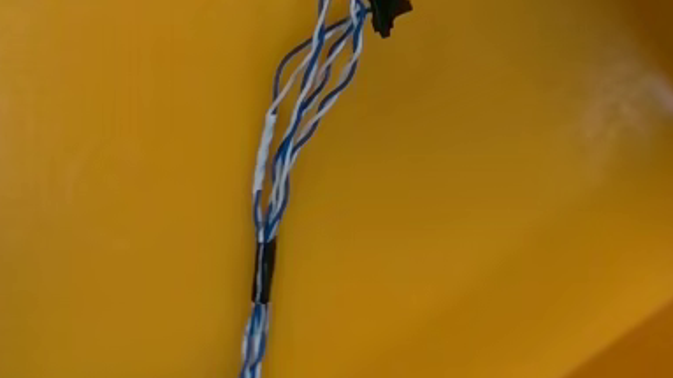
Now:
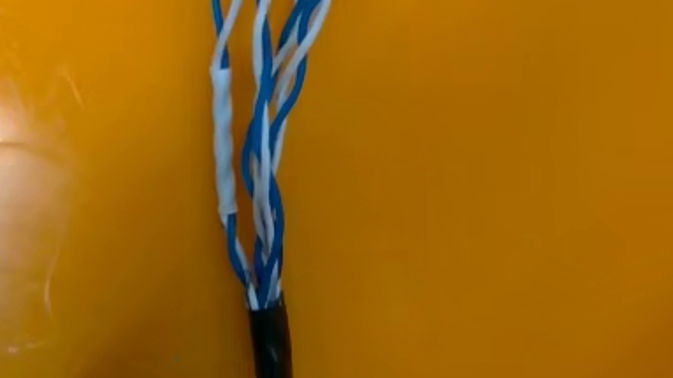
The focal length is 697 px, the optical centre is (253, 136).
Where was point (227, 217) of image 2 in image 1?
[256, 191]
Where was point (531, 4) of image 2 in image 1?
[429, 111]
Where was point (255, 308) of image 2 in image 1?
[261, 241]
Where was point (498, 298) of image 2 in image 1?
[386, 258]
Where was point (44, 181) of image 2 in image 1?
[164, 156]
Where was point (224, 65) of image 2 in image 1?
[273, 113]
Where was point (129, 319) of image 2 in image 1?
[190, 238]
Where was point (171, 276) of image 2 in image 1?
[218, 218]
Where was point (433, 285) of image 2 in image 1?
[354, 246]
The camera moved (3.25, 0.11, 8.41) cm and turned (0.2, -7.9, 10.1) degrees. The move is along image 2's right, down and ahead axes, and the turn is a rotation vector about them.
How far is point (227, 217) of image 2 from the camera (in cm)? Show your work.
In image 1: (256, 191)
Lens distortion: small
With the camera's turn undone = (256, 191) rotated by (-0.2, 7.9, -10.1) degrees = (362, 184)
Parallax in x = 362 - 227 = 135 px
Pixels from centre = 362 - 253 = 109 px
Depth = (focal length × move right - pixels from centre × move ahead) / parallax = (697 × 3.25 - 109 × 8.41) / 135 = (2265.25 - 916.69) / 135 = 1348.56 / 135 = 10.0 cm
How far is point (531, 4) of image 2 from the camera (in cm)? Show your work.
In image 1: (429, 111)
Lens distortion: small
With the camera's turn undone = (429, 111) rotated by (-0.2, 7.9, -10.1) degrees = (528, 72)
Parallax in y = 72 - 4 = 68 px
Pixels from centre = 72 - 136 = -64 px
Depth = (focal length × move down - pixels from centre × move ahead) / parallax = (697 × 0.11 - (-64) × 8.41) / 68 = (76.67 - (-538.24)) / 68 = 614.91 / 68 = 9.0 cm
